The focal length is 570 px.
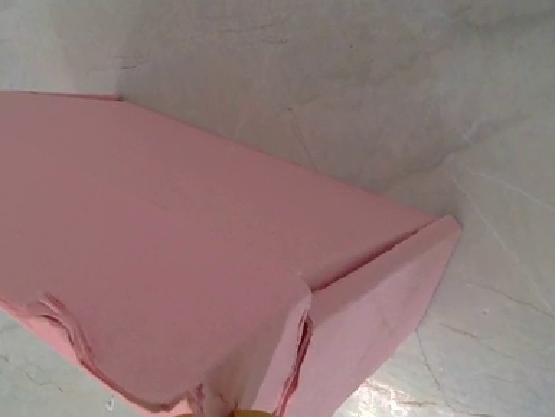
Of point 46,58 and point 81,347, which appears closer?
point 81,347

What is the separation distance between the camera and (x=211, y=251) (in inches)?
4.30

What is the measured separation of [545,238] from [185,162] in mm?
107

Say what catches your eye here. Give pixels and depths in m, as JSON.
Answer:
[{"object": "paper box", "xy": [118, 230], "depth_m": 0.108}]

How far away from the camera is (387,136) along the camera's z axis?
19.2 centimetres

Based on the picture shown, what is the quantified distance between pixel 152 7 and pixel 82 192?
0.134 meters

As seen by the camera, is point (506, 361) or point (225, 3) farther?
point (225, 3)

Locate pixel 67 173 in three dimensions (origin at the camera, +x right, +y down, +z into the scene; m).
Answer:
(-0.050, -0.008, 0.131)

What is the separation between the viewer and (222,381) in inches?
3.19

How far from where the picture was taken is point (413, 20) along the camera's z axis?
182 mm

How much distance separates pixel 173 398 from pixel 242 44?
0.542 feet

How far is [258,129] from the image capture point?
0.704 feet

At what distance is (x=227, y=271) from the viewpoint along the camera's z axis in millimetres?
103

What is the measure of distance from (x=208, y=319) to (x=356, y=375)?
8.1 centimetres

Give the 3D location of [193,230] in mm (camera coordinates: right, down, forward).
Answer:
(-17, 5, 117)

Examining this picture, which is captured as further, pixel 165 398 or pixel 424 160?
pixel 424 160

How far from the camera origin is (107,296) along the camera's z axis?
0.086 meters

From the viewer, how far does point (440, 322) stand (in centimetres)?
19.2
